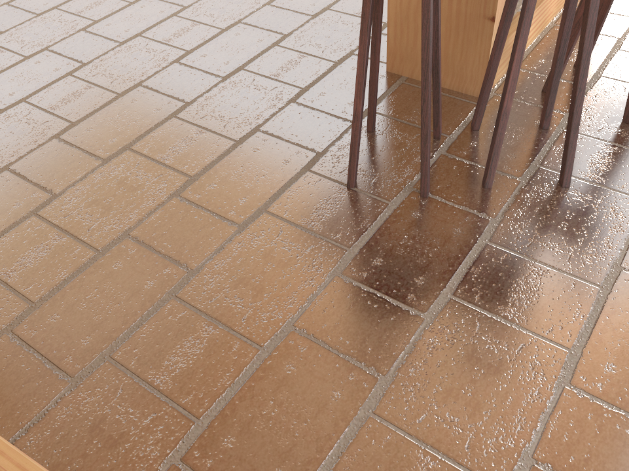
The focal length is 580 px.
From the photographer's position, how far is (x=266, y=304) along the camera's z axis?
2.01m

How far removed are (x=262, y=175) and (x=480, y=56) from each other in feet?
3.77

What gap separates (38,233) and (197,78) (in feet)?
4.06

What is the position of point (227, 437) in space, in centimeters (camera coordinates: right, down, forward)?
(-25, 58, 167)

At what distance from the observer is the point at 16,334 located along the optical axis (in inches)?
78.5

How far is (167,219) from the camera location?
235cm

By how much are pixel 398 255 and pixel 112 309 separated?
1037mm

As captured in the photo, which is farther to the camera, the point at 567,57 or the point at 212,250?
the point at 567,57

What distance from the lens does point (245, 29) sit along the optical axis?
3.48 meters

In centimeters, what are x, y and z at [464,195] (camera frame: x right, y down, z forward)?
(60, -16, 233)

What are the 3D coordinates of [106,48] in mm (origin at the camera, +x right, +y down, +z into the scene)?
(-1223, -1098, 3434)

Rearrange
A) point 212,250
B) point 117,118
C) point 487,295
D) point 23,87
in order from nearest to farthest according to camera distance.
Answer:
point 487,295, point 212,250, point 117,118, point 23,87

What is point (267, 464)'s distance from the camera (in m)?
1.61

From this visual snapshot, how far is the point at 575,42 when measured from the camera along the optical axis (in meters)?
2.59

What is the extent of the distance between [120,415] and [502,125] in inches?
65.3

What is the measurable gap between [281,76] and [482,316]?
1.77 metres

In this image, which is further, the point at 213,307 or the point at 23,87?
the point at 23,87

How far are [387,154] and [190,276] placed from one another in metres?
1.01

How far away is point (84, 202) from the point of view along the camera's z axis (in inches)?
96.9

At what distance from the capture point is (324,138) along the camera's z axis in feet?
8.73

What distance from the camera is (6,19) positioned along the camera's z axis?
3.82 metres

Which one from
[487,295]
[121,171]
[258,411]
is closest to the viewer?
[258,411]

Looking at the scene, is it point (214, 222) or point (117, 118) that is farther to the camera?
point (117, 118)
